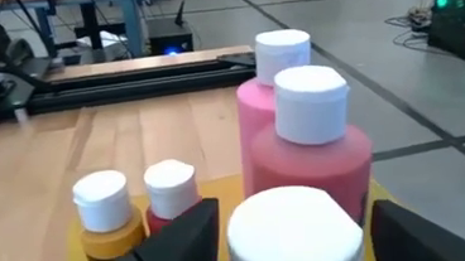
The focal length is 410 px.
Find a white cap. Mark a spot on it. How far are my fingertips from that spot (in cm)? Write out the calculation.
Where the fingertips would meet: pixel (300, 216), depth ≈ 10.9 cm
White cap: pixel (311, 88), depth ≈ 14.6 cm
Forward = object depth − fingertip depth = 14.6 − 10.9 = 3.7 cm
Right of the fingertips ≈ 0.7 cm
Down from the fingertips ≈ -3.9 cm
Straight-line distance = √(forward² + right² + down²) = √(3.7² + 0.7² + (-3.9)²) = 5.4 cm
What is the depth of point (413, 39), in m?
3.585
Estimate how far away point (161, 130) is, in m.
0.482
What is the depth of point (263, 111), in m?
0.198
